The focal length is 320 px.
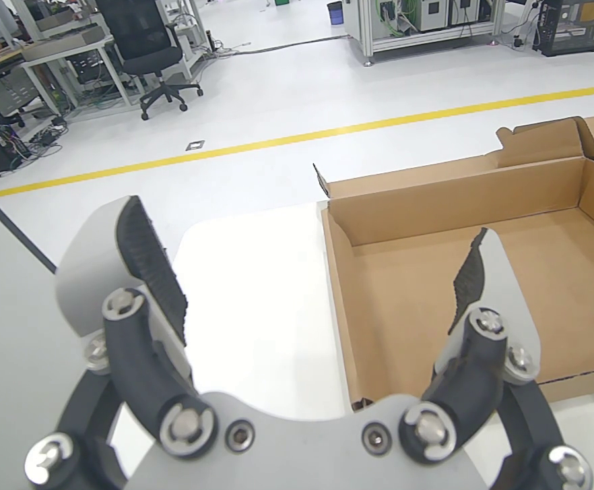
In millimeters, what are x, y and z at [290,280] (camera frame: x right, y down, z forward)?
(-7, 43, 396)

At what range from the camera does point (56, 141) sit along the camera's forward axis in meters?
2.889

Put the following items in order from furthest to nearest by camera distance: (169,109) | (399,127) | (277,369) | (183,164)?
(169,109), (183,164), (399,127), (277,369)

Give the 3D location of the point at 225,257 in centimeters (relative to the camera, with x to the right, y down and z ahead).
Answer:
(-9.7, 1.7, 44.2)

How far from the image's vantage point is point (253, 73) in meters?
3.110

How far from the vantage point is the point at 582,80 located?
6.247 ft

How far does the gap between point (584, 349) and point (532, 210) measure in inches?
7.00

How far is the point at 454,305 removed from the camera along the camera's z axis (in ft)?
1.057

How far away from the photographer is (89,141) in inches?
106.30

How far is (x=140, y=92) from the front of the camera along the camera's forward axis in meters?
3.083

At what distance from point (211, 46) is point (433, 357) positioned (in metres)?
4.481

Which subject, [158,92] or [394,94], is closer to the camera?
[394,94]

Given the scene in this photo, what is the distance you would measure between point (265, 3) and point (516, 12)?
13.541ft

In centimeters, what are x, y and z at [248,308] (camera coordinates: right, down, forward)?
(-5.6, 7.2, 38.0)

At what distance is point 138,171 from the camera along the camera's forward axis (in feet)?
7.044

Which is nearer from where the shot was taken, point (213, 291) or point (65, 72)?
point (213, 291)

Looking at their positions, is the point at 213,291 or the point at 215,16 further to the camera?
the point at 215,16

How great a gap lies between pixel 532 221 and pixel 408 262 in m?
0.164

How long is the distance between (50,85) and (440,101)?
12.722ft

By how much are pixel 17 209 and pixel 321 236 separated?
8.430 ft

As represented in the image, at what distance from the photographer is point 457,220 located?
0.387 metres

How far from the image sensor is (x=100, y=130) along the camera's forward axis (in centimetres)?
284.6

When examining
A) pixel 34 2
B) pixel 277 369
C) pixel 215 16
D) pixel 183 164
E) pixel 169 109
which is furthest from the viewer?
pixel 215 16
